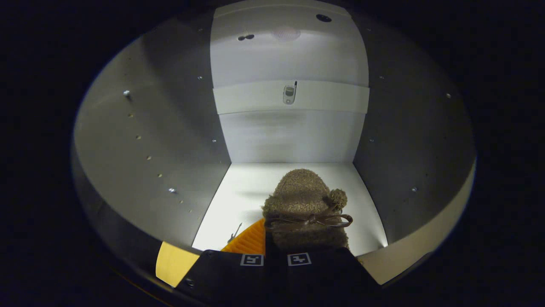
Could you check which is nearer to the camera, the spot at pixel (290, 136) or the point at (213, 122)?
the point at (213, 122)
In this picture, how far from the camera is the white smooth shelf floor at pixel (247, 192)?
28.2 cm
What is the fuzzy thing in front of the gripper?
It looks like a brown plush or knitted item with a round bobble and a band tied around it.
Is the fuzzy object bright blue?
No, it's brown.
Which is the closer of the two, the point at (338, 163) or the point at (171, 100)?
the point at (171, 100)
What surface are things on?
They are on a smooth white surface between grey side walls.
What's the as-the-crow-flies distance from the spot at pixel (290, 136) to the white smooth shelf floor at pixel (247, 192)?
17.2 cm
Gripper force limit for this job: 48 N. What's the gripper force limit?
48 N.
